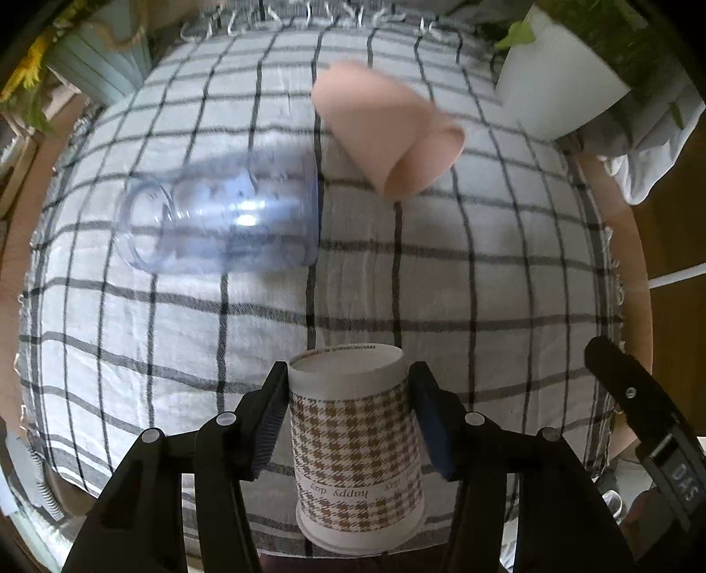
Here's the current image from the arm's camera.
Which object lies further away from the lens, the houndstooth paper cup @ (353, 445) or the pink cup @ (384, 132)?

I think the pink cup.

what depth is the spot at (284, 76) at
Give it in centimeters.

Roughly 20.0 centimeters.

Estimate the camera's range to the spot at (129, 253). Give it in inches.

I'd estimate 4.5 inches.

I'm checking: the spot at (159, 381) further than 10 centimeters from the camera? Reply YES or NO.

YES

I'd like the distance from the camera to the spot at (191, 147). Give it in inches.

Maybe 7.0 inches.

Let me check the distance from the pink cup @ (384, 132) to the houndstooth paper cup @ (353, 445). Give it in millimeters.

About 155 millimeters.

